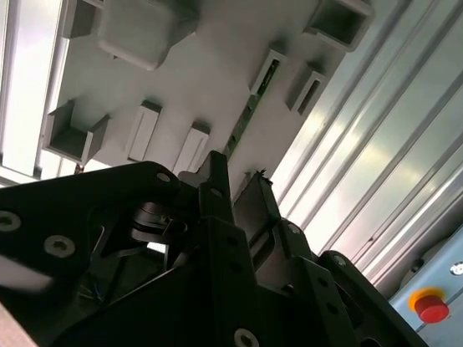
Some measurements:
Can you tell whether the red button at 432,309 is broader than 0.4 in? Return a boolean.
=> True
